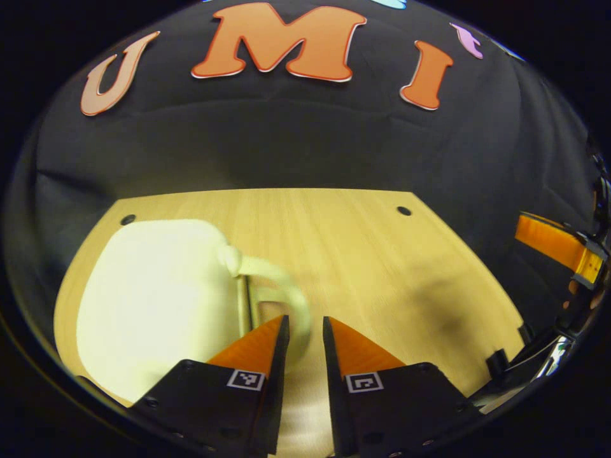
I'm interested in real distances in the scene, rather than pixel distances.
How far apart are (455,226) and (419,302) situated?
1.887ft

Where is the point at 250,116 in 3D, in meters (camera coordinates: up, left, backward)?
(0.313, 0.135, -0.413)

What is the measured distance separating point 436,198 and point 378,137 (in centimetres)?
35.3

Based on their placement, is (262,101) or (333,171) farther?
(333,171)

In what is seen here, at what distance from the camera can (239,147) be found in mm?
478

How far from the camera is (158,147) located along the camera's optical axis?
40.2 centimetres

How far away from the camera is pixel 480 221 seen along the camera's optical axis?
0.61 meters

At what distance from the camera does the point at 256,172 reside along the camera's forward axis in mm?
552

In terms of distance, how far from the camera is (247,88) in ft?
1.14

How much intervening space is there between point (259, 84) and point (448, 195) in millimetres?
733

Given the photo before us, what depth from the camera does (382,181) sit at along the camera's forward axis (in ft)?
2.17

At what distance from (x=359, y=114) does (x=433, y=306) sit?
0.55m

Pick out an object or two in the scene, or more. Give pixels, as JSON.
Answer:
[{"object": "small pale yellow-green suitcase", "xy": [157, 298]}, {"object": "light wooden tabletop", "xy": [361, 255]}, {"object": "looped handle", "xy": [279, 292]}]

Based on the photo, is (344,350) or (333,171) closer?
(344,350)

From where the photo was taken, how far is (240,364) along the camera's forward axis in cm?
6.9

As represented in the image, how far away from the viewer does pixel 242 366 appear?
6.8 centimetres

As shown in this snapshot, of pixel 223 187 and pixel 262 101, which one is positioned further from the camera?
pixel 223 187

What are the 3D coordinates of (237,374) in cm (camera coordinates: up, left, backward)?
(-6.7, 2.8, -5.9)
